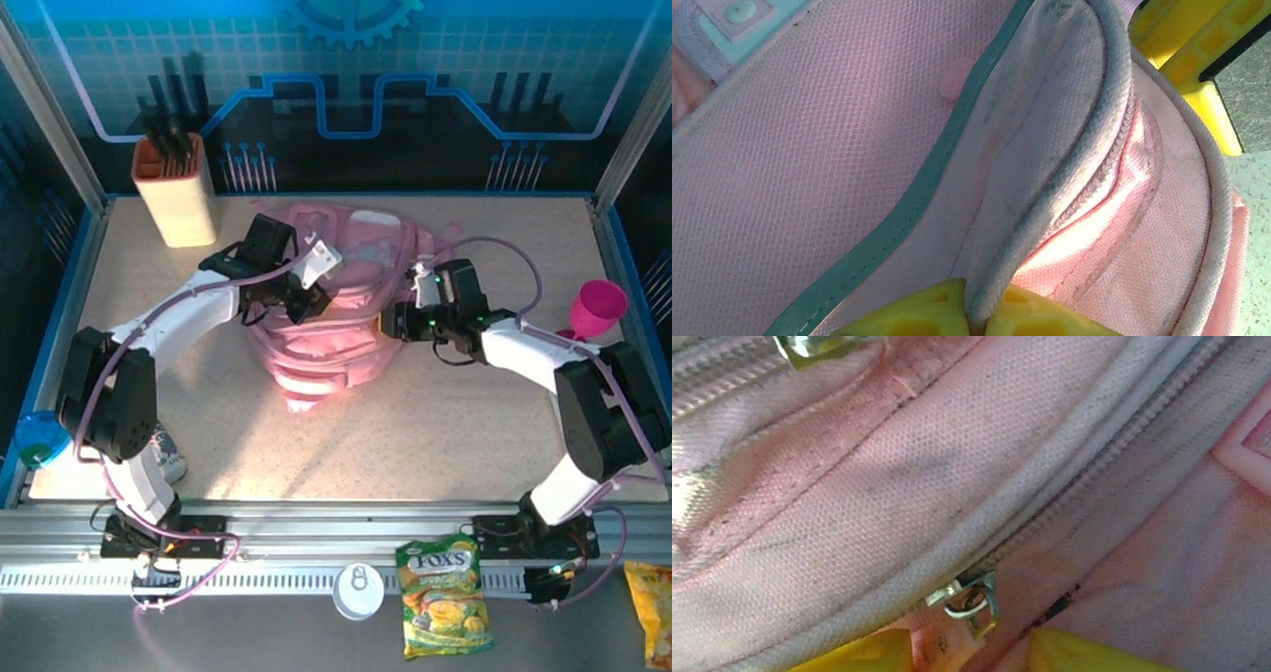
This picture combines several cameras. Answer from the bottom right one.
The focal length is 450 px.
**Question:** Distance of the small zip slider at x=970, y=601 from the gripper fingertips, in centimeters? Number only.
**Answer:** 1.3

